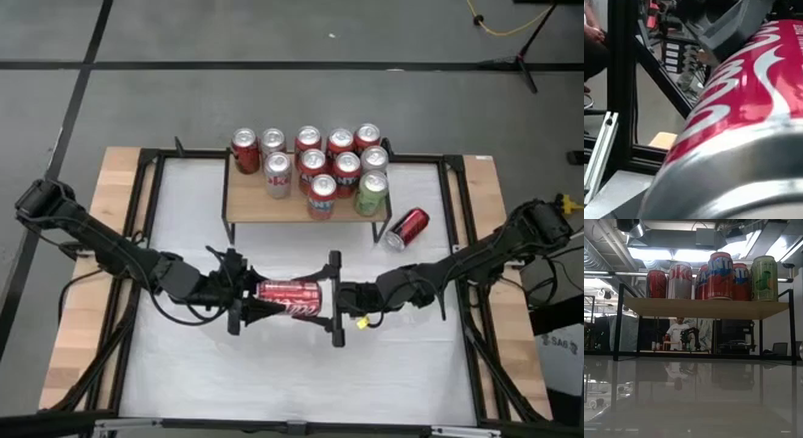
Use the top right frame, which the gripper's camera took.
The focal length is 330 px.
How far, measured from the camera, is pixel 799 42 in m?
0.10

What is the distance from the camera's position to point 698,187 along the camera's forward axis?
0.06 metres

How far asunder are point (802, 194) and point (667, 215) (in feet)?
0.08

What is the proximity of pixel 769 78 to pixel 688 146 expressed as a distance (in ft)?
0.09

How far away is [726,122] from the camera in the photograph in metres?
0.06

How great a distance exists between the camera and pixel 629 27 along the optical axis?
1.724 ft

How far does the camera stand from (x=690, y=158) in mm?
61

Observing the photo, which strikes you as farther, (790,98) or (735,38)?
(735,38)

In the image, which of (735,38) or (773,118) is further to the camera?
(735,38)

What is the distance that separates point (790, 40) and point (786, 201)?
6.9 cm

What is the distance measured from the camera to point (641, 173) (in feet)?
1.97

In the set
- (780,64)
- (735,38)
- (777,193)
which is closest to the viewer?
(777,193)

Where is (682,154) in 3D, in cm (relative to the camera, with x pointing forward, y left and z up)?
(6.4, 0.2, -0.9)

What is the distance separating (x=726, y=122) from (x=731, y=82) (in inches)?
0.87

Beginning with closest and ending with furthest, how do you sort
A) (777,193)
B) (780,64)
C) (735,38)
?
(777,193) → (780,64) → (735,38)

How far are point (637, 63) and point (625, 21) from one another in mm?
73

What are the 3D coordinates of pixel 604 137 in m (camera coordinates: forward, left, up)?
(0.558, 0.140, -0.046)

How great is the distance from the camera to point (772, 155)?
54mm

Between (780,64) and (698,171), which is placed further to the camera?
(780,64)

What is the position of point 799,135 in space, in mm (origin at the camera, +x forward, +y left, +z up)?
(53, -18, -4)

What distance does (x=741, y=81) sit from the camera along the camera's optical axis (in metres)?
0.08

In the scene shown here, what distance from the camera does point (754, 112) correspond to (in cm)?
6.3

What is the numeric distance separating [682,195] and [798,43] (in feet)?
0.22
